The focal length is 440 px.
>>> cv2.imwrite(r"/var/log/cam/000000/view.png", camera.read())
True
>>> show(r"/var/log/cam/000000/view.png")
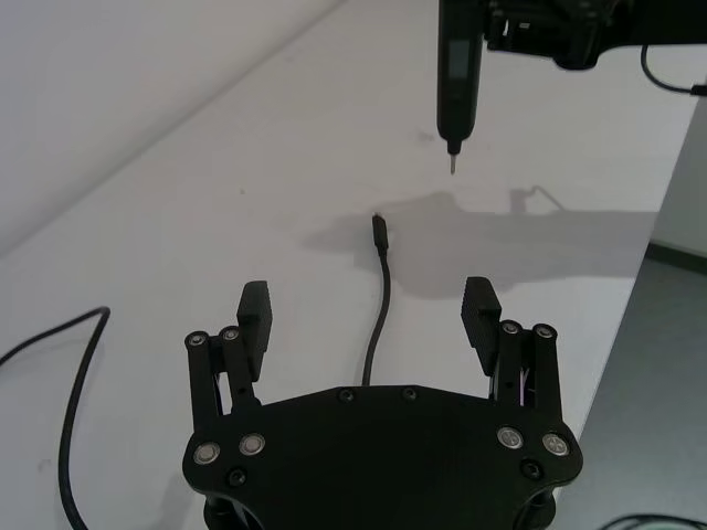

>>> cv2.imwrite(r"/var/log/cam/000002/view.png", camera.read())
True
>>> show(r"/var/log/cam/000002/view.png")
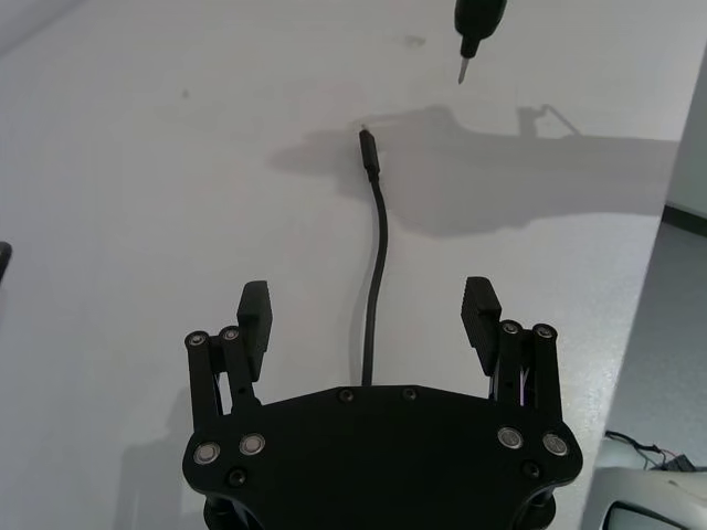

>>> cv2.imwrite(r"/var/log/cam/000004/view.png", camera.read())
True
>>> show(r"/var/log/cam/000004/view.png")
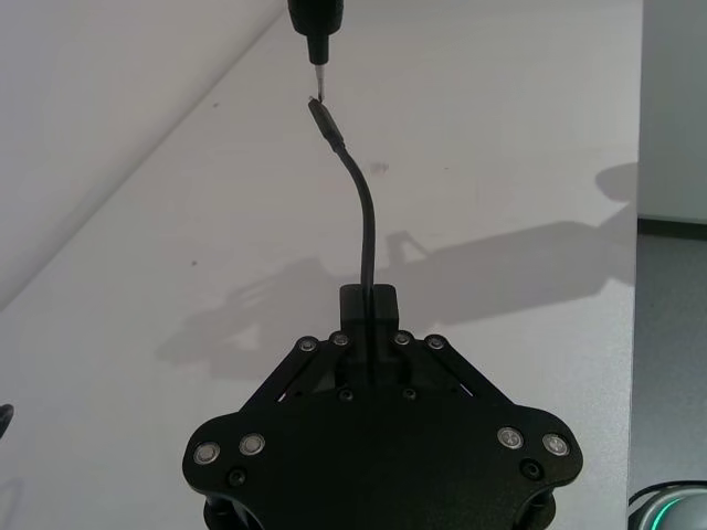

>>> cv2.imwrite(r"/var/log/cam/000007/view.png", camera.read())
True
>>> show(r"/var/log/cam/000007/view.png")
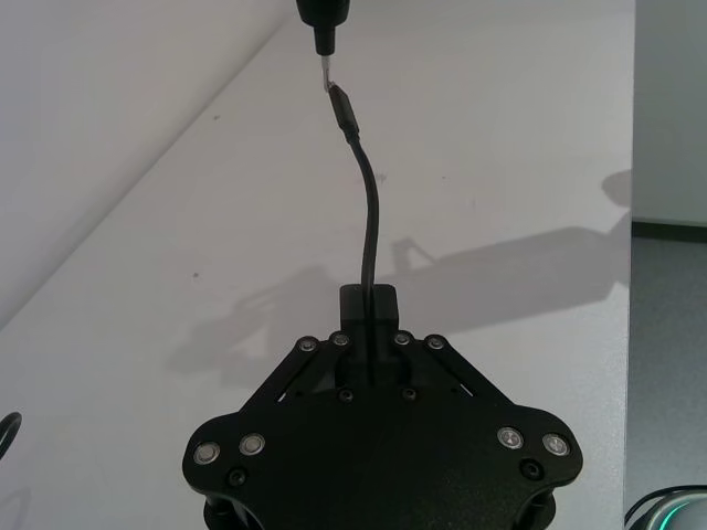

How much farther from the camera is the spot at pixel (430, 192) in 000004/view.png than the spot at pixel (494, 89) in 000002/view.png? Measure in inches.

2.0 inches

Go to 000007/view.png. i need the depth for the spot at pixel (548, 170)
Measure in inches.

14.2 inches

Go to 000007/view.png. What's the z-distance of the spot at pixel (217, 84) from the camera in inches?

25.4 inches

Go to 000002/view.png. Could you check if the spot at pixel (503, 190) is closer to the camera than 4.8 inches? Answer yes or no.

No

